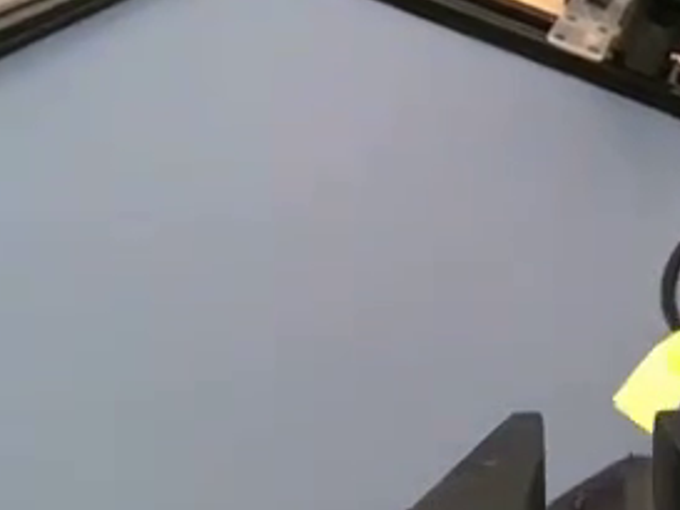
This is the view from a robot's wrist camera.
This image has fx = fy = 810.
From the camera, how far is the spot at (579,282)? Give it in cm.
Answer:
45.4cm
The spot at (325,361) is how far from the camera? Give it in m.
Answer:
0.379m
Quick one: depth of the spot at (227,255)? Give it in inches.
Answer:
17.0in
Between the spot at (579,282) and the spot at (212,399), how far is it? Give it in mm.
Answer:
219mm
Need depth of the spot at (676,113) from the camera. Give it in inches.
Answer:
25.7in
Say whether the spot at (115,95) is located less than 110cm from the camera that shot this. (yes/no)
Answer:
yes
